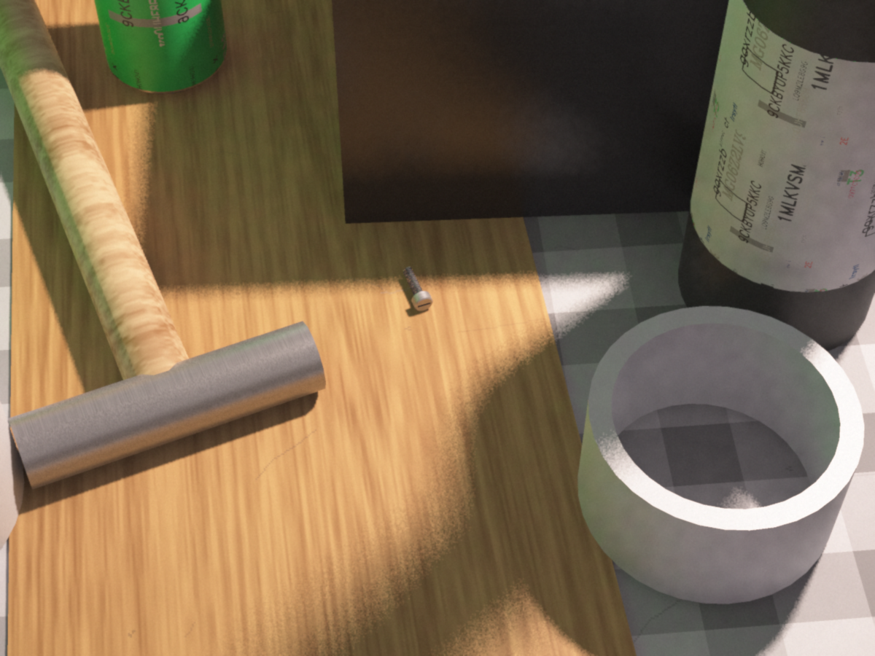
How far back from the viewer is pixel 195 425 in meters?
0.564

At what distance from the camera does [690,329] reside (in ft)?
1.812

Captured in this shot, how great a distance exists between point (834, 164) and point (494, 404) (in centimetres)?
15.2

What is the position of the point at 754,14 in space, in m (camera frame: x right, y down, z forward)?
(0.100, -0.099, 0.499)

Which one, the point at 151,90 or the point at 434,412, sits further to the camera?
the point at 151,90

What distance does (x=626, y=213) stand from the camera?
648 mm

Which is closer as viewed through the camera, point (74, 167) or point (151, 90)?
point (74, 167)

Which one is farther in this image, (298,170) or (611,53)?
(298,170)

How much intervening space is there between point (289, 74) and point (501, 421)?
0.679ft

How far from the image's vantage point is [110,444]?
0.554 m

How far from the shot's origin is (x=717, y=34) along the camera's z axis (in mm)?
575

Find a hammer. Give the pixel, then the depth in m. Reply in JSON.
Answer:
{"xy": [125, 297], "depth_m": 0.586}

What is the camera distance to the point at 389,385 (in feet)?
1.945

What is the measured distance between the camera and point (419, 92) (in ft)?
1.933

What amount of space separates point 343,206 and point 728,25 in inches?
7.55

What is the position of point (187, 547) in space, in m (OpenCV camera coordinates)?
(-0.087, 0.076, 0.549)

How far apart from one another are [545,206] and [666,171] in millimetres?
51

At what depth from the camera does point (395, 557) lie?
1.795ft
